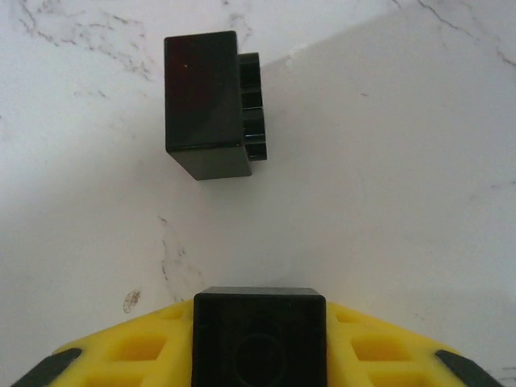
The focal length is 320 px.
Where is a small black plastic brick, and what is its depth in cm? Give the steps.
Location: (260, 336)
Edge pixels: (193, 337), (325, 337)
Apparent size = 325 - 193 = 132 px
Physical size ~ 3.1 cm
Distance from the camera = focal length * physical size / apparent size = 320 * 3.1 / 132 = 7.5 cm
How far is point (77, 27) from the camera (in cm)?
12.1
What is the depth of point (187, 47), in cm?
8.1
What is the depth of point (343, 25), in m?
0.11
